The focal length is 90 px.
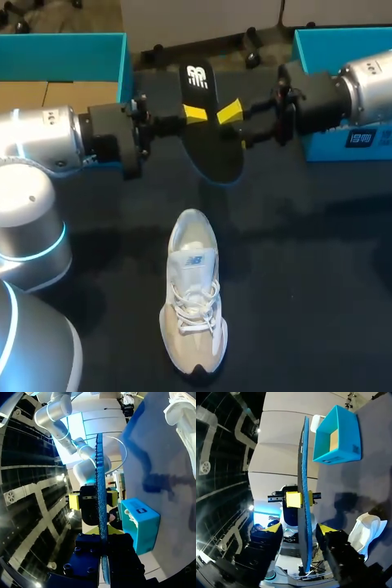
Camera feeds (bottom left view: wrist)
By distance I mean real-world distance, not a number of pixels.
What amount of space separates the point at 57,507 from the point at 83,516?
536.6 cm

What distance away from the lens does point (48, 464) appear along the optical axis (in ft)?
14.278

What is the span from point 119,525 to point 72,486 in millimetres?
1672

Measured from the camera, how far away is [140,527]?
0.357m

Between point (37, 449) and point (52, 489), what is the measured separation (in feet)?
8.312

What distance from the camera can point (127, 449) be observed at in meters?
0.690

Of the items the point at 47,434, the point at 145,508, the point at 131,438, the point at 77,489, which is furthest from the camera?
the point at 47,434

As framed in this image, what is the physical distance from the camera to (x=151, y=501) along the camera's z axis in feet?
1.463

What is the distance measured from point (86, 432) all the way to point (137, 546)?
7.818 feet

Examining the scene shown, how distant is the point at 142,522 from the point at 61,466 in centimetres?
637.7

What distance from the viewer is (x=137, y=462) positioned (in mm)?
563

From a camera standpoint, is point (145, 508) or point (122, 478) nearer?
point (145, 508)

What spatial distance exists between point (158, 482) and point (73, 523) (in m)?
6.461

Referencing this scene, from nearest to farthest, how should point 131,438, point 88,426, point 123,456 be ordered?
1. point 131,438
2. point 123,456
3. point 88,426

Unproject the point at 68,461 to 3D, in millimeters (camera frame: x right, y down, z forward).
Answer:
(-675, -638, 1802)

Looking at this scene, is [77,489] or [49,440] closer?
[77,489]

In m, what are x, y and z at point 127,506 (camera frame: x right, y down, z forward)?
(0.209, 0.113, 0.571)

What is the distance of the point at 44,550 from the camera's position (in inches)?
110.42

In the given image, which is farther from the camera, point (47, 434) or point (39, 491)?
point (47, 434)

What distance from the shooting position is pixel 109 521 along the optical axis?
172.9cm

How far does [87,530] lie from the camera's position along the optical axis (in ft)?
8.479

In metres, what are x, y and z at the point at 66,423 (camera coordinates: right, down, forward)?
(-0.598, -1.169, 1.128)

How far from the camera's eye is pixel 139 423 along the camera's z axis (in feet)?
1.187
